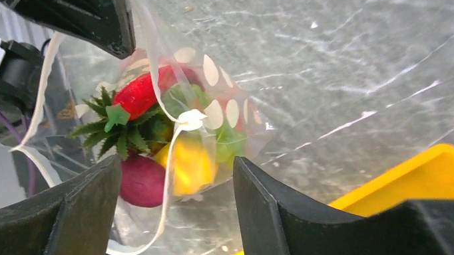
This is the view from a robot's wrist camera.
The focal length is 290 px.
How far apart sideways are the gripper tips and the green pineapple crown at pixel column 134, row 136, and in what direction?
It comes to 0.04 m left.
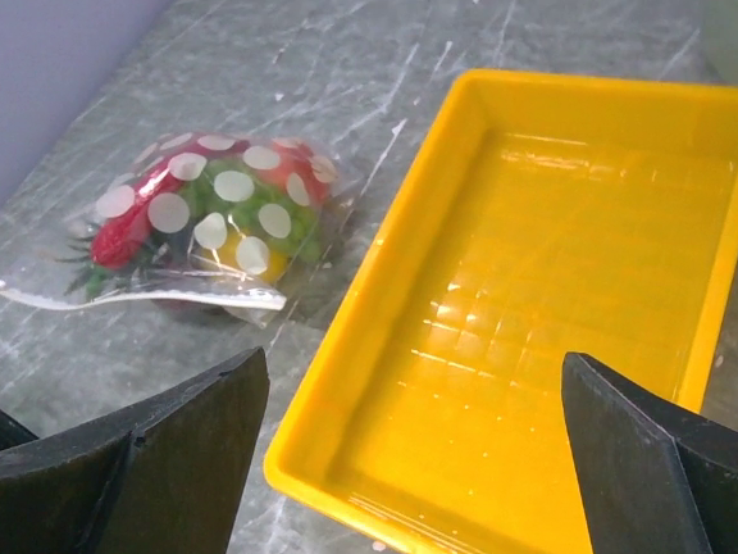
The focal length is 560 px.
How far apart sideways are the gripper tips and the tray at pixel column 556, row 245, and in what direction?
It comes to 0.10 m right.
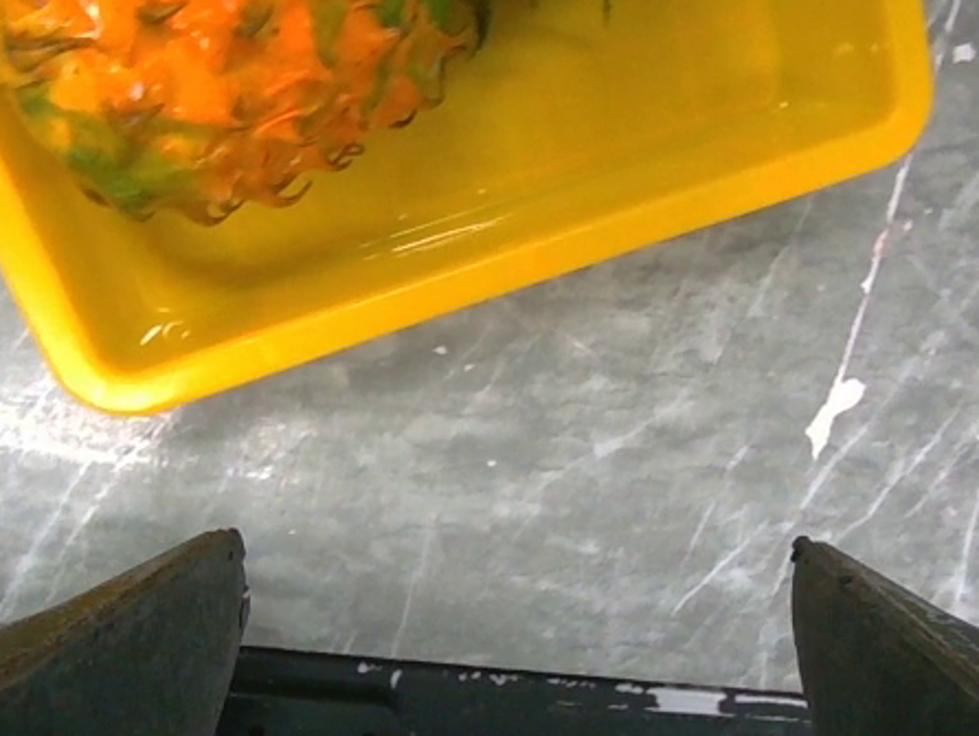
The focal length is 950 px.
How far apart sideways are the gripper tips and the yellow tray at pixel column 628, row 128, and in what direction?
It comes to 0.03 m right.
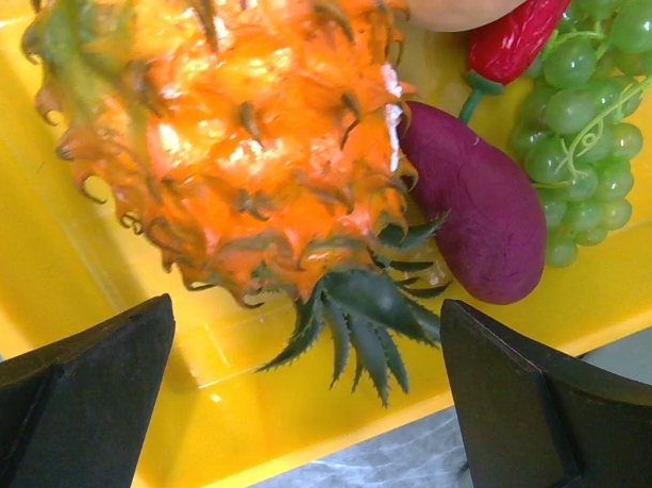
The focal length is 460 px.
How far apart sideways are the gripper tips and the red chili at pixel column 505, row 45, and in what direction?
It comes to 0.07 m right.
